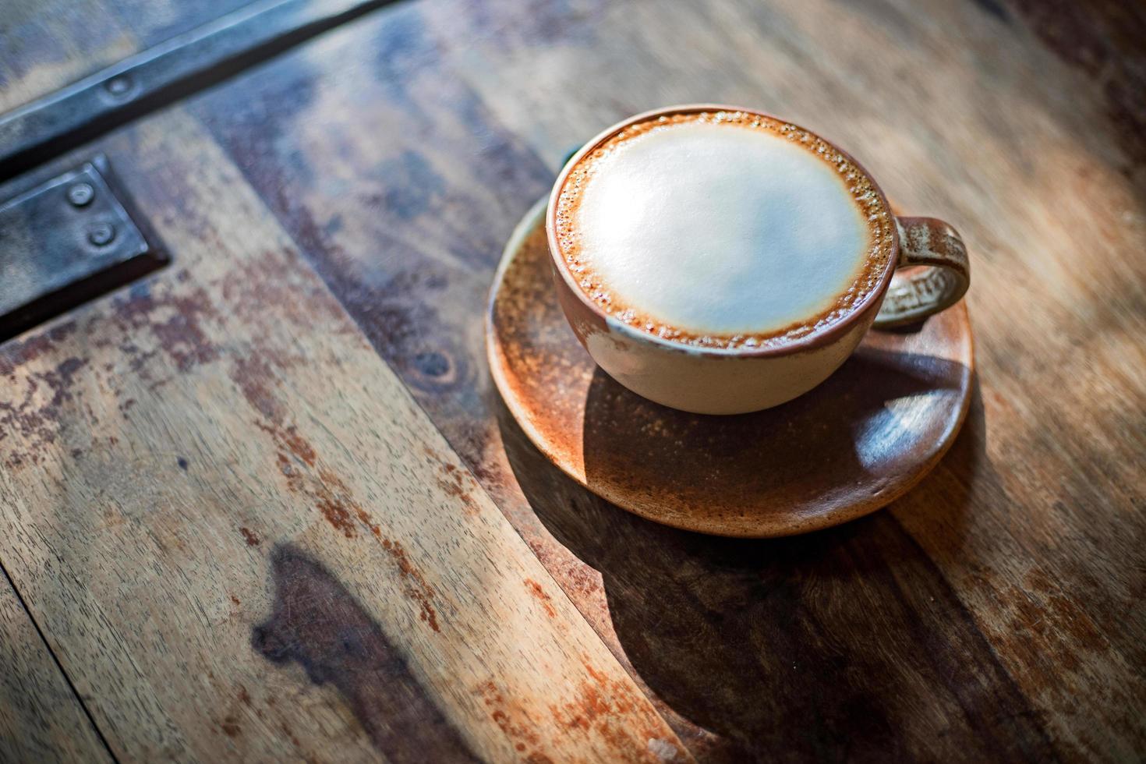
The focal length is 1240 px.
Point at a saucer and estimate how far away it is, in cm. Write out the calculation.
Position in the image: (737, 450)
Endpoints: (496, 382), (943, 450)
Apparent span = √((943 − 496)² + (450 − 382)²) = 452 px
Actual span ≈ 14.1 cm
Distance from the camera = focal length × actual span ÷ apparent span = 1240 × 14.1 ÷ 452 = 38.7 cm
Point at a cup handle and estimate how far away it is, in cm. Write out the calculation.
Position in the image: (925, 273)
Endpoints: (902, 326), (946, 224)
Apparent span = √((946 − 902)² + (326 − 224)²) = 111 px
Actual span ≈ 3.4 cm
Distance from the camera = focal length × actual span ÷ apparent span = 1240 × 3.4 ÷ 111 = 38.0 cm
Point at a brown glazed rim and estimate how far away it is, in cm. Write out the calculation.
Position in the image: (704, 351)
Endpoints: (549, 196), (879, 299)
Apparent span = √((879 − 549)² + (299 − 196)²) = 346 px
Actual span ≈ 9.7 cm
Distance from the camera = focal length × actual span ÷ apparent span = 1240 × 9.7 ÷ 346 = 34.8 cm
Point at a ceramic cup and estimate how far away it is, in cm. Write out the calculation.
Position in the image: (765, 362)
Endpoints: (580, 338), (968, 283)
Apparent span = √((968 − 580)² + (338 − 283)²) = 392 px
Actual span ≈ 11.4 cm
Distance from the camera = focal length × actual span ÷ apparent span = 1240 × 11.4 ÷ 392 = 36.1 cm
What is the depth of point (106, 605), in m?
0.37
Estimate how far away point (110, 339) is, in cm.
42.8
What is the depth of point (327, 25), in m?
0.51
